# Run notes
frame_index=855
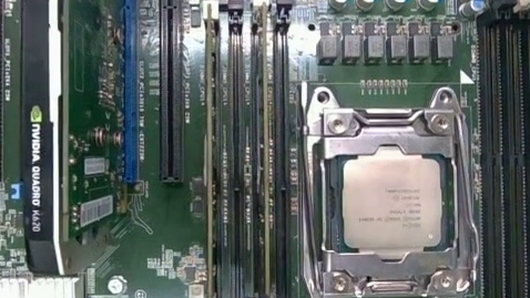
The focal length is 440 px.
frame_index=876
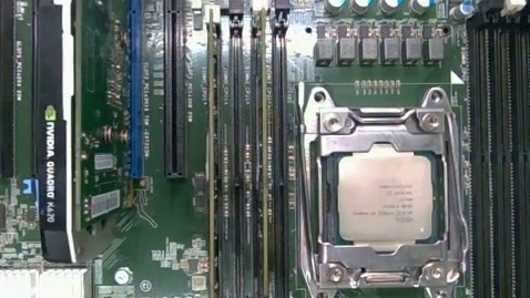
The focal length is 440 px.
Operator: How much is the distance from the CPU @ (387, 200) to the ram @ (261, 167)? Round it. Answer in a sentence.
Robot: The actual distance between the CPU @ (387, 200) and the ram @ (261, 167) is close to 6 cm.
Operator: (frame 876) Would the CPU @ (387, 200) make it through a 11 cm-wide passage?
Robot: yes
